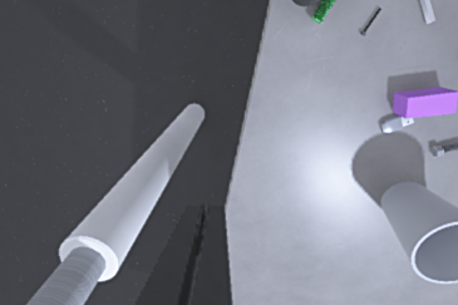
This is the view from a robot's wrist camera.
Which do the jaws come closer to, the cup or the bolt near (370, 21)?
The bolt.
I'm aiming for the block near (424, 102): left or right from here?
Right.
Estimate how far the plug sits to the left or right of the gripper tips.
184 millimetres right.
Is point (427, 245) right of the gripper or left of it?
Right.
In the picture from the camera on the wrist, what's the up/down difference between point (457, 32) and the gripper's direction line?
56 millimetres up.
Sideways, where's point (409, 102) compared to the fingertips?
181 millimetres right.
